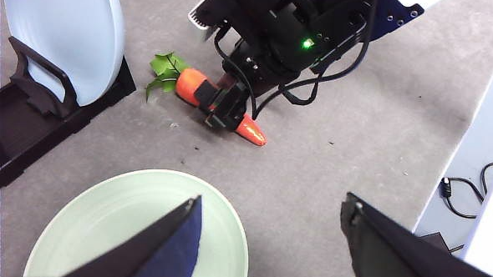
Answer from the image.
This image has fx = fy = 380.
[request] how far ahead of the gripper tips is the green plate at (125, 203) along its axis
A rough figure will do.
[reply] 0.23m
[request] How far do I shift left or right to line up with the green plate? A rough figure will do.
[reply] 0.16m left
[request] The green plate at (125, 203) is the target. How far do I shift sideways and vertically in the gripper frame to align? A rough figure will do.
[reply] 0.16m left; 0.14m down
